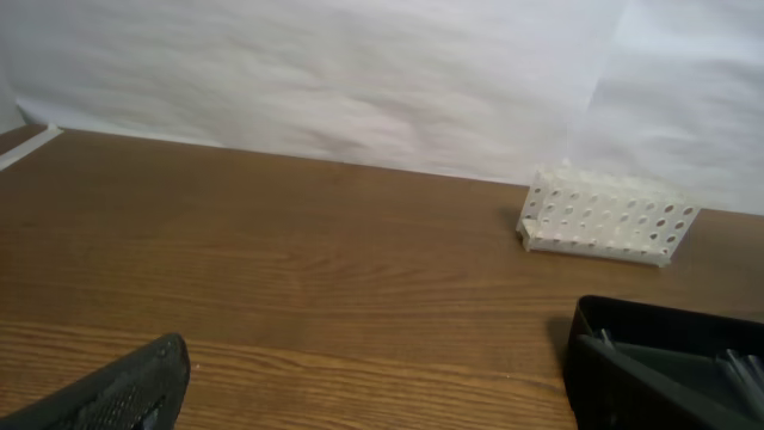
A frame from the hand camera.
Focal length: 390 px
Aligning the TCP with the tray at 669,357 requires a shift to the right.
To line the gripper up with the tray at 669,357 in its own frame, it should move 25.1 cm right and 19.1 cm down.
